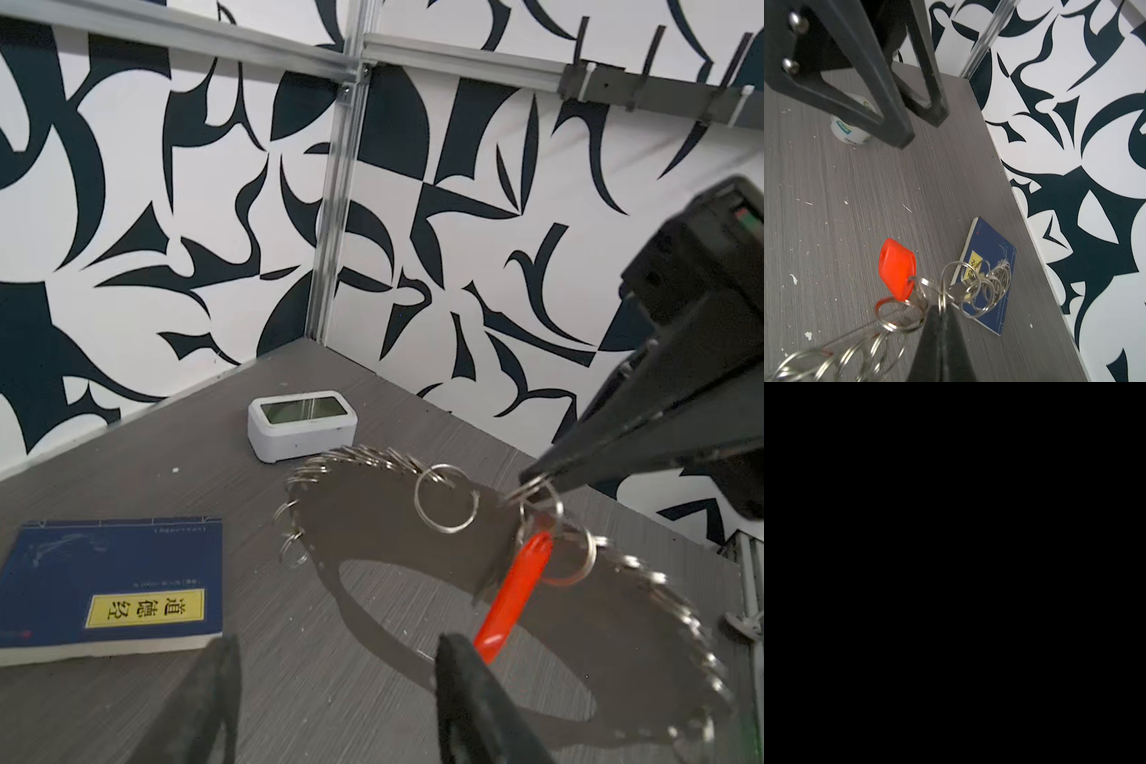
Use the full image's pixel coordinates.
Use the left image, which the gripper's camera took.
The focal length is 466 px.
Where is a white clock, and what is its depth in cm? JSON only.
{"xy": [303, 426], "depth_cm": 58.2}
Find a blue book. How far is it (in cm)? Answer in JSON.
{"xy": [105, 584], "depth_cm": 40.5}
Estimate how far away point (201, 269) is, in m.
0.656
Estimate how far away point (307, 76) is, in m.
0.672
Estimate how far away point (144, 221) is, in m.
0.557
